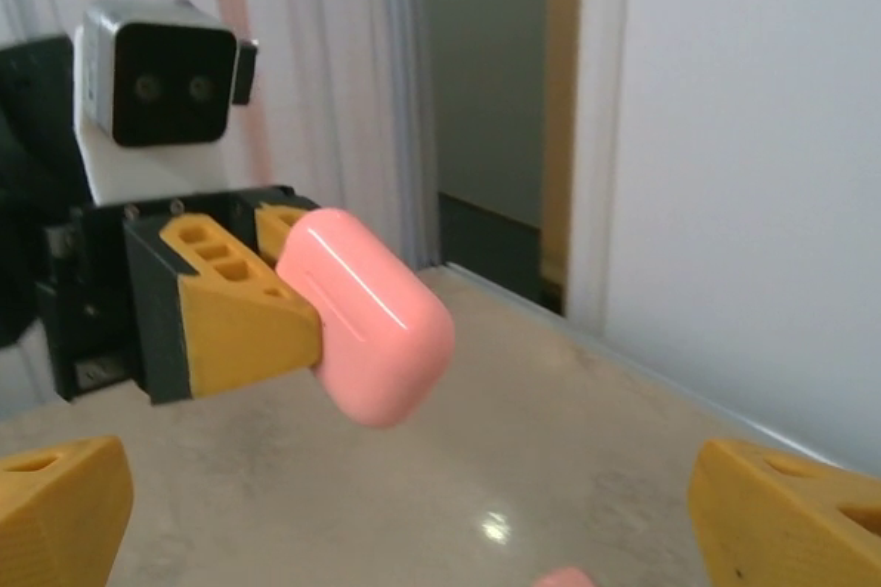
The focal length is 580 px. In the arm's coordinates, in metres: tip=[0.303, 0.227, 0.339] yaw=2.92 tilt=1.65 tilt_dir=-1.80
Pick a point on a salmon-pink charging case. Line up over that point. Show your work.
Salmon-pink charging case: at (386, 326)
Going straight down, the gripper lands: below the picture
Error right in the picture ≈ -0.007 m
Error up in the picture ≈ 0.052 m
Picture right, in the arm's axes = (cos(yaw), sin(yaw)) = (cos(2.92), sin(2.92)) = (-0.976, 0.220)
Picture up, in the arm's axes = (-sin(yaw), cos(yaw)) = (-0.220, -0.976)
Move = error right × picture right + error up × picture up = -0.007 × (-0.976, 0.220) + 0.052 × (-0.220, -0.976) = (-0.005, -0.052) m
Goal = tip + move = (0.303, 0.227) + (-0.005, -0.052) = (0.298, 0.175) m
Length of the move = √((-0.005)² + (-0.052)²) = 0.052 m
Lined up before moving (within 0.02 m)? 0.052 ≥ 0.02, so no
